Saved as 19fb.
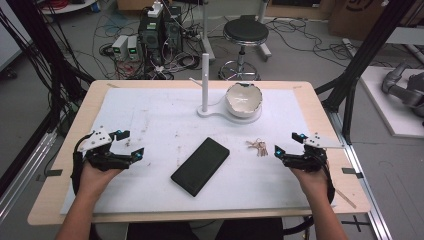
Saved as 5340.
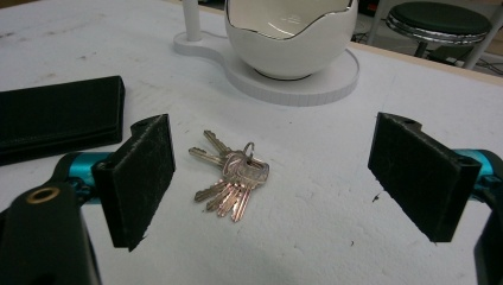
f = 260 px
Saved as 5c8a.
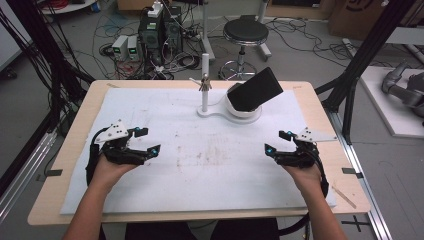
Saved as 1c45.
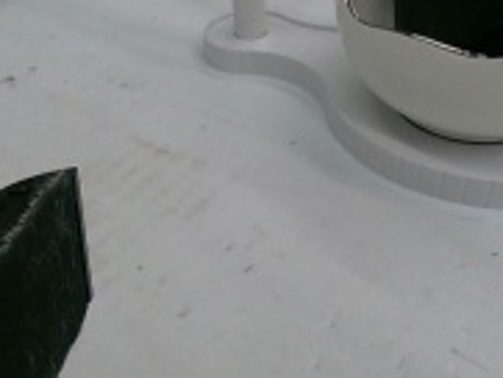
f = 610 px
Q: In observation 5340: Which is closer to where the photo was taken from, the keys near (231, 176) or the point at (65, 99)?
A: keys near (231, 176)
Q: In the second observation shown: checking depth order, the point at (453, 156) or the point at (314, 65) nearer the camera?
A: point at (453, 156)
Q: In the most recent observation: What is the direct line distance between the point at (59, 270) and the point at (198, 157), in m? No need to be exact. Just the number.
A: 0.21
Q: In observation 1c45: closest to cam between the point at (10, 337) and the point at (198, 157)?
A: point at (10, 337)
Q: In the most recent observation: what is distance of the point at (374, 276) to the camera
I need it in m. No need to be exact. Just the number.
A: 0.24
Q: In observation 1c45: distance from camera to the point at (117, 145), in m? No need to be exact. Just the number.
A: 0.32
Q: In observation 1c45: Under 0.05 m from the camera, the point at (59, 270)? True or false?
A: false
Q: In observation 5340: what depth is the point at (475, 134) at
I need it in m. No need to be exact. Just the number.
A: 0.25
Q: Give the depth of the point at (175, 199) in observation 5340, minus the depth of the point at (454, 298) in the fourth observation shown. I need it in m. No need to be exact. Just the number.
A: -0.04
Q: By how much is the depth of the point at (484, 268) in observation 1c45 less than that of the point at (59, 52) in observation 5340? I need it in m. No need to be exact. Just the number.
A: 0.12
